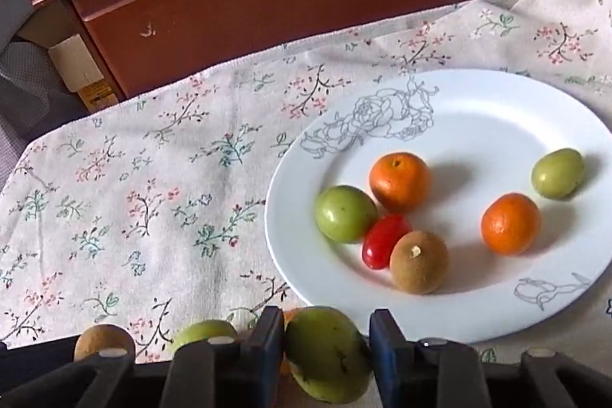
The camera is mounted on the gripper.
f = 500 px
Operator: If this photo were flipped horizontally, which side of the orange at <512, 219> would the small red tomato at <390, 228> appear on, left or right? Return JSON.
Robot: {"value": "right"}
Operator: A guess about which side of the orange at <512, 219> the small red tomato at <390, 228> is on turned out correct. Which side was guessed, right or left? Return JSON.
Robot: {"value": "left"}
